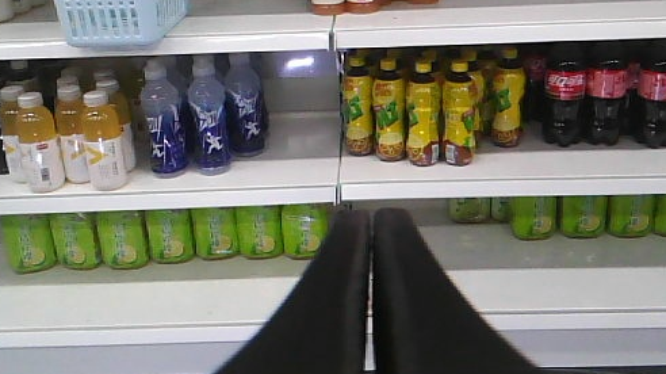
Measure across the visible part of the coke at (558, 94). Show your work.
Actual size ~ 7.5 cm
Endpoints: (544, 94), (583, 95)
Size in pixels = sqrt((583 - 544)**2 + (95 - 94)**2) = 39 px
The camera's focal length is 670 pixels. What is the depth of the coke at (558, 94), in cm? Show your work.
Distance = focal length * actual size / size in pixels = 670 * 7.5 / 39 = 128.8 cm
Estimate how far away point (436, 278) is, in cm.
9.2
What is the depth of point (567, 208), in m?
1.46
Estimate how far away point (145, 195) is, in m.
1.25
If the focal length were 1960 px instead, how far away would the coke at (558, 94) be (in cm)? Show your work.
Distance = focal length * actual size / size in pixels = 1960 * 7.5 / 39 = 376.9 cm
